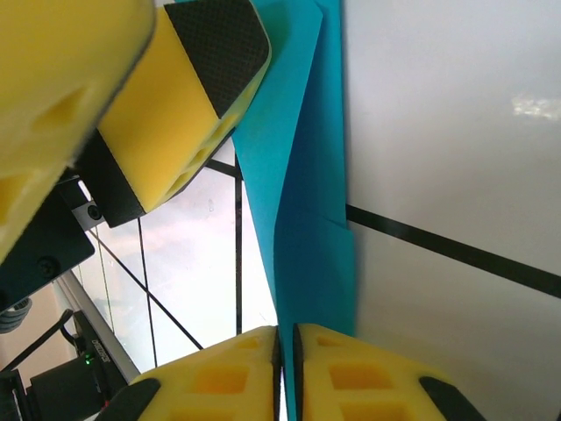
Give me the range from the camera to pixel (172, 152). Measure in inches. 4 in
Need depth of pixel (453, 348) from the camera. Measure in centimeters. 8 cm
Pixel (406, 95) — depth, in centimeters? 7 cm
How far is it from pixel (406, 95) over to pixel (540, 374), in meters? 0.06 m
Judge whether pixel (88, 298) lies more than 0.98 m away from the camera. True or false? false
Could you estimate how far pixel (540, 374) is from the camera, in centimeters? 6 cm
